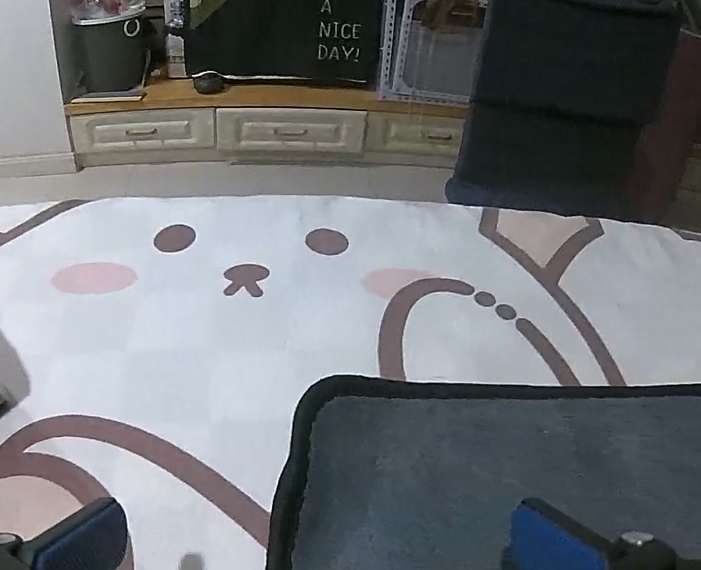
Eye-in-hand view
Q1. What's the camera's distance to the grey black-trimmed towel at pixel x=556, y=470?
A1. About 21.9cm.

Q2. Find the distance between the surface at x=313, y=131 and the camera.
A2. 188.5cm or so.

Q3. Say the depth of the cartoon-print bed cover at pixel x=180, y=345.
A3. Depth: 26.8cm.

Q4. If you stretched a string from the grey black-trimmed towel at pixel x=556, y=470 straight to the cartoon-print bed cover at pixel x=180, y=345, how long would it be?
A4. They're about 17.8cm apart.

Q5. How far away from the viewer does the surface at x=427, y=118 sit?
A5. I'd estimate 188.1cm.

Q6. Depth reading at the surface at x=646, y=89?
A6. It's 96.6cm away.

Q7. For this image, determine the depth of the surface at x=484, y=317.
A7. Close to 30.3cm.

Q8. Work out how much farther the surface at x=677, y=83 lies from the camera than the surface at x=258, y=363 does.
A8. Estimated 126.9cm.

